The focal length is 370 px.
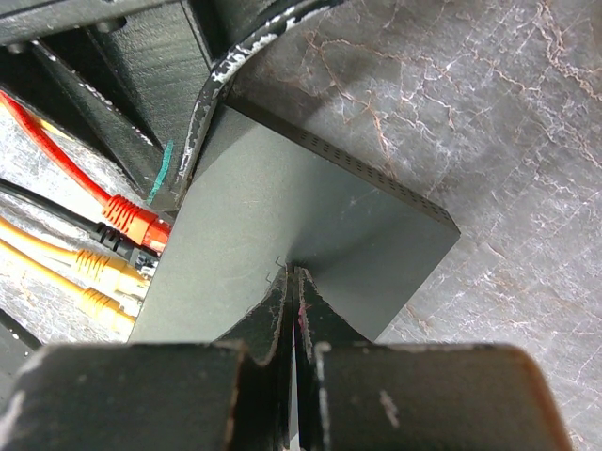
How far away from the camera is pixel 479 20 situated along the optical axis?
0.425ft

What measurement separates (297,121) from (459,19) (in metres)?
0.070

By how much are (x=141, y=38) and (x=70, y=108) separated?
0.038 meters

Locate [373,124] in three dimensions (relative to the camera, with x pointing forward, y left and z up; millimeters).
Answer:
(150, -31, 42)

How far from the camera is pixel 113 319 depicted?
0.185 metres

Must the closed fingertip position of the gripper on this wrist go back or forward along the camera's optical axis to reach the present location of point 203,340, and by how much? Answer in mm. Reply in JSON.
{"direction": "forward", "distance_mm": 23}

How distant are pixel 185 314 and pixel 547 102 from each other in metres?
0.171

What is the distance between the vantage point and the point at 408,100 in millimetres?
144

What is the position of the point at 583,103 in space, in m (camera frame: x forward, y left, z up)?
(0.134, -0.105, 0.045)

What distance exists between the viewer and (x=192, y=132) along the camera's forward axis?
11.1 cm

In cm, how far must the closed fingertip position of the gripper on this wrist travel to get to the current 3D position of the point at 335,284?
1.7

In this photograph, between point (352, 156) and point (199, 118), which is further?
point (352, 156)

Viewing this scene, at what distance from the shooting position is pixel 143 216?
165mm

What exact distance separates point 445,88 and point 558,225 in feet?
0.246

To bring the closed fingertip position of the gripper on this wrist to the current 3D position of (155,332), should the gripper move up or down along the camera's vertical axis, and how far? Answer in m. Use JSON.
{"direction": "down", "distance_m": 0.030}

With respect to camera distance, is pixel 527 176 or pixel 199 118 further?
pixel 527 176

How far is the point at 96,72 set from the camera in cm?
10.1

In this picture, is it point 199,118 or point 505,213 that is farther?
point 505,213

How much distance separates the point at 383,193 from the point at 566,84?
0.078 metres

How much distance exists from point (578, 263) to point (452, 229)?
6.7 centimetres

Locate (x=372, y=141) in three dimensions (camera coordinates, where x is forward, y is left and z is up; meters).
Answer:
(0.153, -0.031, 0.035)

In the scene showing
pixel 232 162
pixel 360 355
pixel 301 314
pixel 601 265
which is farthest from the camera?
pixel 601 265

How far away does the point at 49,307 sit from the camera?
0.755 ft

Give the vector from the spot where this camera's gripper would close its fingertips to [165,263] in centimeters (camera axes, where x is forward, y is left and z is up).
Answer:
(0.8, 5.5, 0.5)

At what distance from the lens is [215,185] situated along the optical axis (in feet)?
0.458

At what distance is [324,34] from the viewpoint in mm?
141

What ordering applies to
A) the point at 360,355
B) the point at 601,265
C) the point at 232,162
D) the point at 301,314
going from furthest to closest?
1. the point at 601,265
2. the point at 232,162
3. the point at 301,314
4. the point at 360,355
